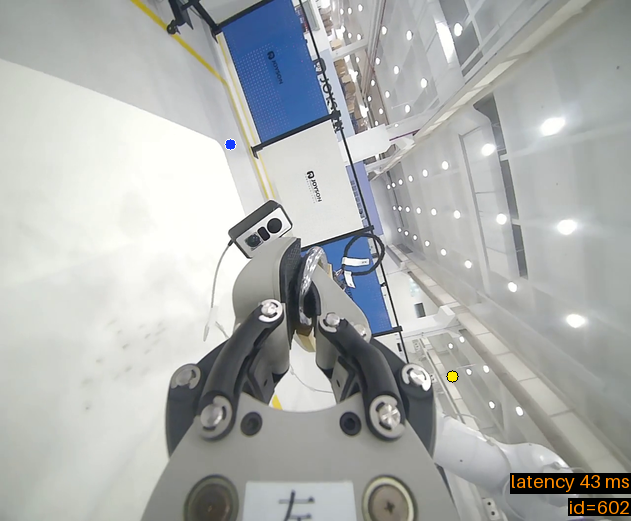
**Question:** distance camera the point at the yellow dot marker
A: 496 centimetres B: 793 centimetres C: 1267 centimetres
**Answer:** A

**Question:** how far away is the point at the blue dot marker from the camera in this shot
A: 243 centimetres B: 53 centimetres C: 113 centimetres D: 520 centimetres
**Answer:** A

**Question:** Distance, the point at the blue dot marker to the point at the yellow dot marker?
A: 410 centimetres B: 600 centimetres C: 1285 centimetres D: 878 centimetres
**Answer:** B

